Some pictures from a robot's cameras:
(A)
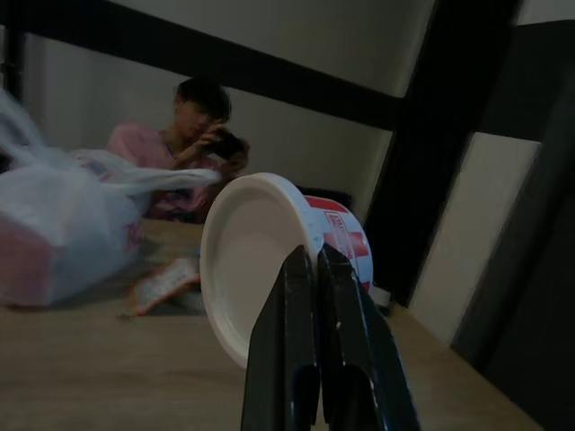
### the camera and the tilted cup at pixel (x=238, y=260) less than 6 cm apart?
No.

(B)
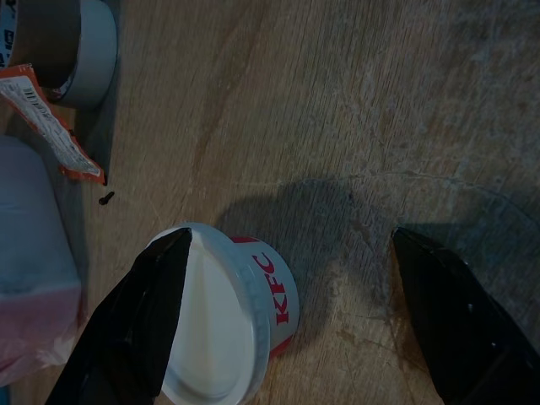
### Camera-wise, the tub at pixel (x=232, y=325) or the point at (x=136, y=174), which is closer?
The tub at pixel (x=232, y=325).

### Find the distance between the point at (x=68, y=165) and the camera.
23.1 cm.

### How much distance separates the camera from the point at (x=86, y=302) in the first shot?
40.5 cm.

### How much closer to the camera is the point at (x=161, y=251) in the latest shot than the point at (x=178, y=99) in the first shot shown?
99.7 cm.

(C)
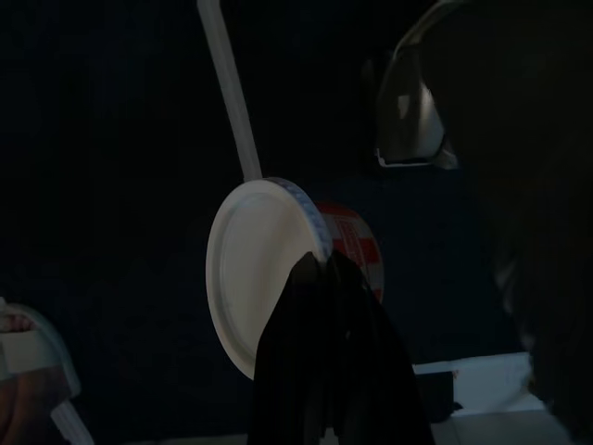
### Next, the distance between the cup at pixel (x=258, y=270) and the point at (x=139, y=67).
42.1 cm.

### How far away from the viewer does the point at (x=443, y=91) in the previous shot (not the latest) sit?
10.1 cm.

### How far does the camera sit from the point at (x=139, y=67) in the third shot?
46.7 cm.

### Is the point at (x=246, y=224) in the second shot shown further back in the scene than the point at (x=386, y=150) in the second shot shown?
Yes.

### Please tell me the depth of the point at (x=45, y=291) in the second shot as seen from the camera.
21.9 cm.

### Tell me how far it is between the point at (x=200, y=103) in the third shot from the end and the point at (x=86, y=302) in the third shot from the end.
79.2 cm.

